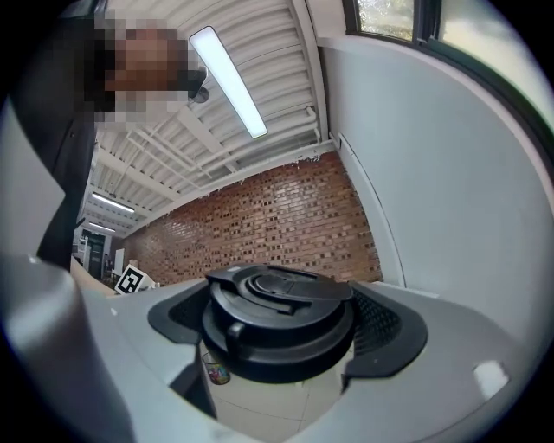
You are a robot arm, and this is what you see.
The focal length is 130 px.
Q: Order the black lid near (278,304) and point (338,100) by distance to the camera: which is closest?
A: black lid near (278,304)
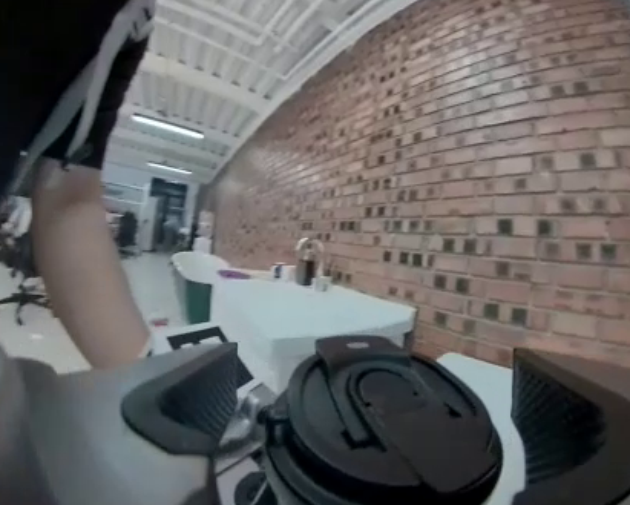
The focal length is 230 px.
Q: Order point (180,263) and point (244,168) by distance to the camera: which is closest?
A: point (180,263)
